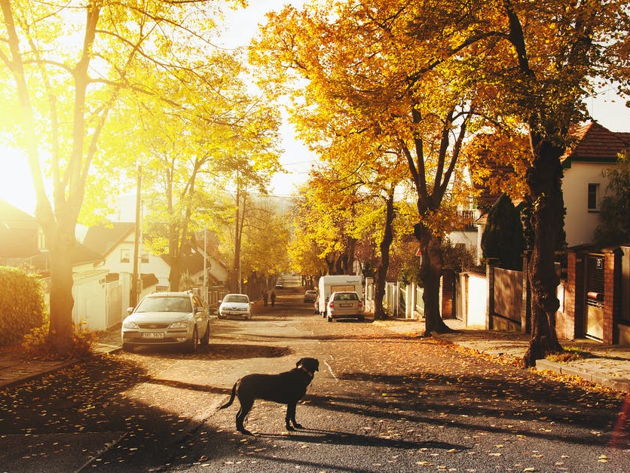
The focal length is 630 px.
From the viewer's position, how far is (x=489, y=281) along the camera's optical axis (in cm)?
2380

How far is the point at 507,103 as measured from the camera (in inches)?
448

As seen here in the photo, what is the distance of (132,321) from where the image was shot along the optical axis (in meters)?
16.1

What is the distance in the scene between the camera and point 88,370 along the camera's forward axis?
13.0m

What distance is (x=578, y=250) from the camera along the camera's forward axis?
55.5 feet

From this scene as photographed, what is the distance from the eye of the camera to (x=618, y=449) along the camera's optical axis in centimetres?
605

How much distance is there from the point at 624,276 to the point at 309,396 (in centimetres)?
935

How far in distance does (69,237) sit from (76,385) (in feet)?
15.1

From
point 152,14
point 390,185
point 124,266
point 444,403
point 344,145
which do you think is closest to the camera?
point 444,403

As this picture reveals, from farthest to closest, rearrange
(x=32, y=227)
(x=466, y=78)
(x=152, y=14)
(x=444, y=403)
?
(x=32, y=227) > (x=152, y=14) > (x=466, y=78) > (x=444, y=403)

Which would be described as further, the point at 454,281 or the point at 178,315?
the point at 454,281

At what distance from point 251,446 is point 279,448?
0.96 ft

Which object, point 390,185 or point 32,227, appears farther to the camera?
point 32,227

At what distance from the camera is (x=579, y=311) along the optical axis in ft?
55.2

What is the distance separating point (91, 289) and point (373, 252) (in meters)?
35.3

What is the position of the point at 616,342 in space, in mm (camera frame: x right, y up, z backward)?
(6963, -2438, -14963)

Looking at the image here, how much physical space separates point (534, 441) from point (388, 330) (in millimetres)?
20379

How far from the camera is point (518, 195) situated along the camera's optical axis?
2155cm

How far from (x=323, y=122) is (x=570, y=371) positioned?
413 inches

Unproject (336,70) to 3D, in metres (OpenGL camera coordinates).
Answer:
(0.57, 4.45, -17.06)

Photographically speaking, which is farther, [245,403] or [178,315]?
[178,315]

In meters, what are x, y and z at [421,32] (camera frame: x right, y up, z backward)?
(2.00, 3.83, -12.04)

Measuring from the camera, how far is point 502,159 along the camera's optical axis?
2007 cm
